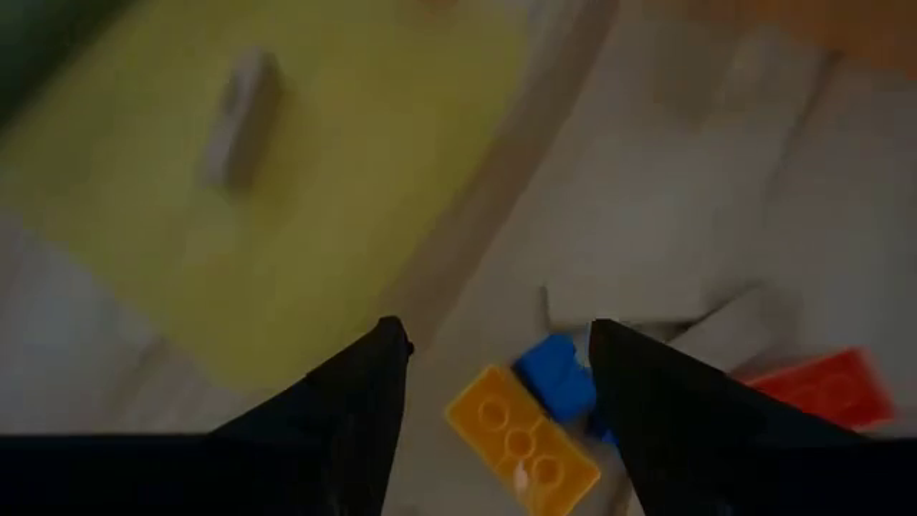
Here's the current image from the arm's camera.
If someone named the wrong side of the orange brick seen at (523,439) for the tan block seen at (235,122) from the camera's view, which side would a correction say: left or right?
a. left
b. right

a. left

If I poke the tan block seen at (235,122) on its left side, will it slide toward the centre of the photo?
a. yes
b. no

a. yes

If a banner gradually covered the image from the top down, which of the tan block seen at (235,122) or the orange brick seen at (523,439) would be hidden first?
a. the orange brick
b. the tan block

b. the tan block

